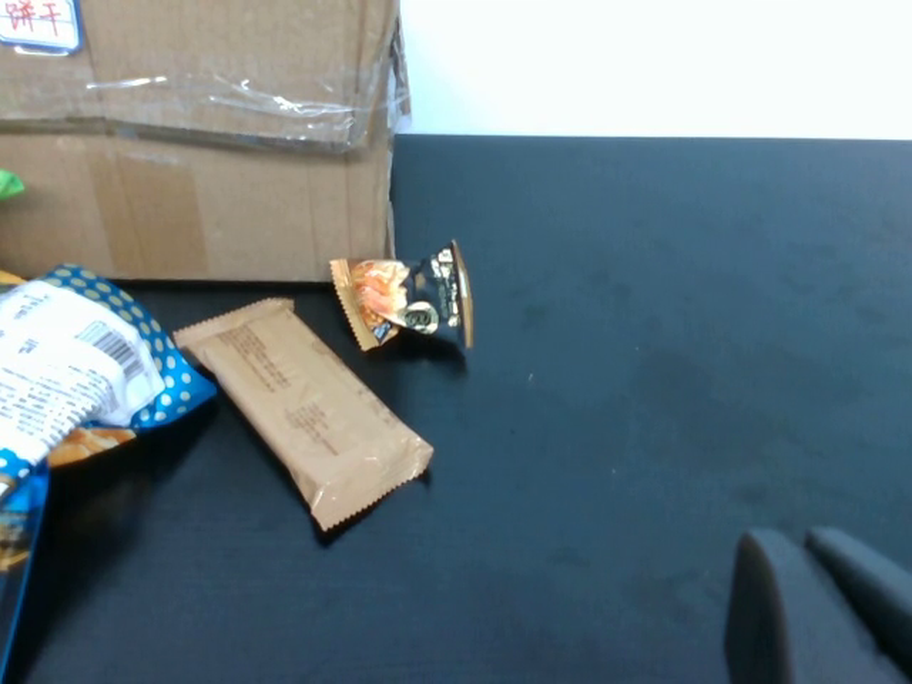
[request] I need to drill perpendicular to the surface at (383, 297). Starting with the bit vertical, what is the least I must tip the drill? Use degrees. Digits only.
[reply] 30
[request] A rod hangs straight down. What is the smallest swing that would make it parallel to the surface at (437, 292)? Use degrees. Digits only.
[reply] 41
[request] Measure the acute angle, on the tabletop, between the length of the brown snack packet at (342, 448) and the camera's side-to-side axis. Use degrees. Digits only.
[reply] 52
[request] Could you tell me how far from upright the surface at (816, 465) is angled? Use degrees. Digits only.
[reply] 90
